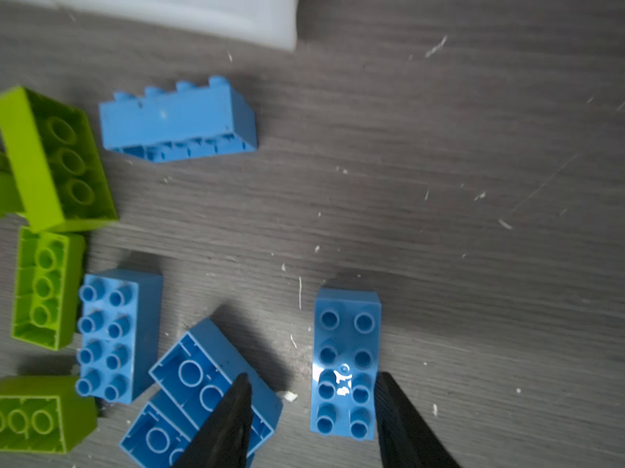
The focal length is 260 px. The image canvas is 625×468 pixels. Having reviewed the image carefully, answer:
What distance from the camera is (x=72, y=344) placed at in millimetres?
167

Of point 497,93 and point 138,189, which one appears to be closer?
point 497,93

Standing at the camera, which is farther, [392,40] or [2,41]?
[2,41]

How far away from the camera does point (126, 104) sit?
11.8cm

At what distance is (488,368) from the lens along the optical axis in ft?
0.443

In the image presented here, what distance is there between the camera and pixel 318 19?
135mm

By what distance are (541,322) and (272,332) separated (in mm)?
140

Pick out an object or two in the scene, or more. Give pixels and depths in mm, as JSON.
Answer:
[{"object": "upturned blue brick", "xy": [196, 371], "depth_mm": 139}, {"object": "tabletop", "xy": [524, 242], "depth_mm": 129}]

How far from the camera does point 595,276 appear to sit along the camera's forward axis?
12.6 centimetres

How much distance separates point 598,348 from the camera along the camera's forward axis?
127 millimetres

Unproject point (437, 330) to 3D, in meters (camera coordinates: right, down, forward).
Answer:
(0.066, 0.048, 0.137)

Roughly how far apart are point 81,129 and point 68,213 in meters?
0.049

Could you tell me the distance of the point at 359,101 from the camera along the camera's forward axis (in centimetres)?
13.6

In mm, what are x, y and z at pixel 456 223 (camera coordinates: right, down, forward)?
(73, -5, 133)

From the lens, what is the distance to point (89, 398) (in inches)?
6.27

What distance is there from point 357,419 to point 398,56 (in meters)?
0.165

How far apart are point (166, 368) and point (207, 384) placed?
24 millimetres

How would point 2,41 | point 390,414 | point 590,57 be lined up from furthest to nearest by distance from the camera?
point 2,41 > point 590,57 > point 390,414
